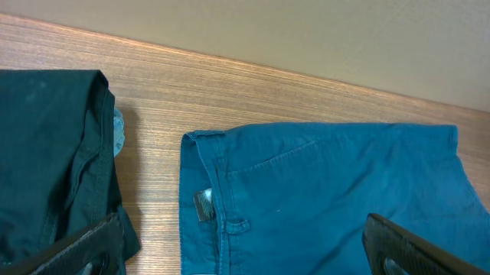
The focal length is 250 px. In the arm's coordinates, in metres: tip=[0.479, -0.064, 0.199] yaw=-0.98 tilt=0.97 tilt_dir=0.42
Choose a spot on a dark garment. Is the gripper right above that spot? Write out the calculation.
Dark garment: pixel (300, 178)
Going straight down, the gripper lands at: (196, 253)
Gap right in the image: about 0.129 m
Gap up in the image: about 0.095 m
Image right, in the arm's axes = (cos(yaw), sin(yaw)) = (cos(-0.98), sin(-0.98)) = (0.557, -0.830)
Image up, in the arm's axes = (-sin(yaw), cos(yaw)) = (0.830, 0.557)
Move = gap right * image right + gap up * image up = 0.129 * (0.557, -0.830) + 0.095 * (0.830, 0.557) = (0.151, -0.054) m
Target = tip + move = (0.479, -0.064) + (0.151, -0.054) = (0.630, -0.118) m
Length of the move = sqrt(0.151^2 + (-0.054)^2) = 0.160 m
Lined up (within 0.02 m)? 0.160 >= 0.02, so no
